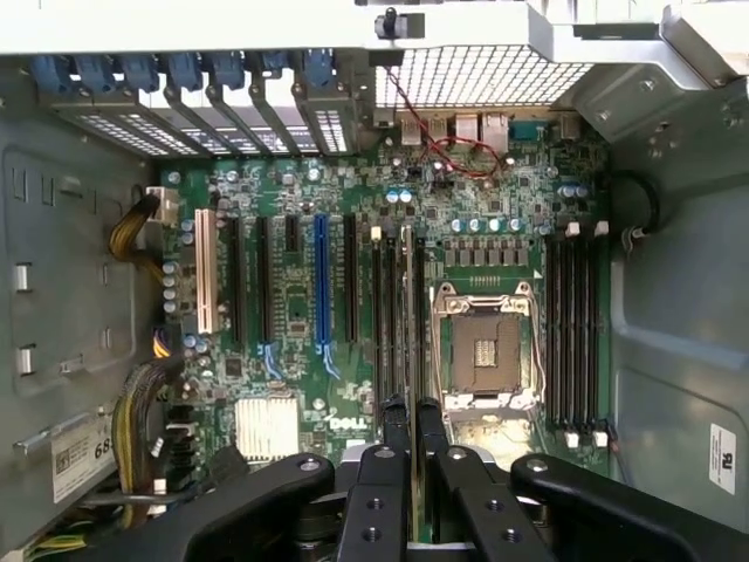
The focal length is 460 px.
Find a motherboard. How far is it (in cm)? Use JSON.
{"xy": [334, 286], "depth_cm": 33.0}
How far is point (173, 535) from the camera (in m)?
0.076
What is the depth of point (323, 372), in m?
0.332
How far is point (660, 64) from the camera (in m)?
0.193
